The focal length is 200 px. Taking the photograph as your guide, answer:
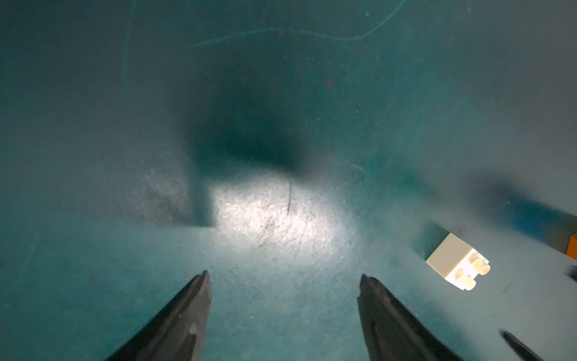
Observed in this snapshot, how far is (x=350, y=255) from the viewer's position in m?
0.153

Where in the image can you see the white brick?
(457, 265)

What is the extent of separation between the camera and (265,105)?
0.338 ft

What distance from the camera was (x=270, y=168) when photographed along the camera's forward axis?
0.378 feet

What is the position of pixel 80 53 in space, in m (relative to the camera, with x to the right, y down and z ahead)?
(-0.082, -0.046, 0.080)

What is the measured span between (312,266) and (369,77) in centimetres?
12.1

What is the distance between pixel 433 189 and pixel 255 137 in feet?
0.451

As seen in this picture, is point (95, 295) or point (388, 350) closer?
point (388, 350)

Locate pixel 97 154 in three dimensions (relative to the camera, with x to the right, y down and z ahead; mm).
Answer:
(-87, -9, 93)

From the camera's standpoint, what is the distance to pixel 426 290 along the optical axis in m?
0.193

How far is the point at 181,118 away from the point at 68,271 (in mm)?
98

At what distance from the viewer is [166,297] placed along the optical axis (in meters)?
0.126

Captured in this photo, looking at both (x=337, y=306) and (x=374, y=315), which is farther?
(x=337, y=306)

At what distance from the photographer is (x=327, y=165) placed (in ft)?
0.403

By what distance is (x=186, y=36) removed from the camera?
0.086 meters

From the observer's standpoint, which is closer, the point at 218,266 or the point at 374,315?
the point at 374,315

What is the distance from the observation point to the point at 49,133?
3.38 inches

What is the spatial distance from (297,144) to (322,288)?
11.0cm
